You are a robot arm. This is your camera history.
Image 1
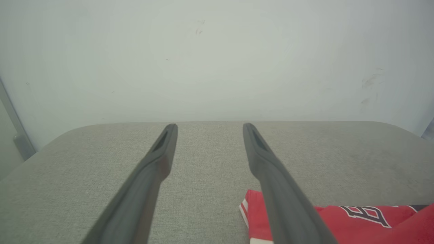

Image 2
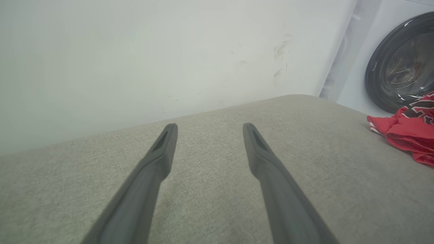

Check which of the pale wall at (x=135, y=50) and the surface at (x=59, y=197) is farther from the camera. the pale wall at (x=135, y=50)
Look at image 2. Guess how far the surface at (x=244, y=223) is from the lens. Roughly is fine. 14 centimetres
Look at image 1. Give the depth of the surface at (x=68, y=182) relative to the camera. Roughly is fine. 28 centimetres
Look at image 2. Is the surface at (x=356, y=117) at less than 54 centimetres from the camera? yes
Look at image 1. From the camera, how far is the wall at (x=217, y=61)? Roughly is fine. 61 centimetres
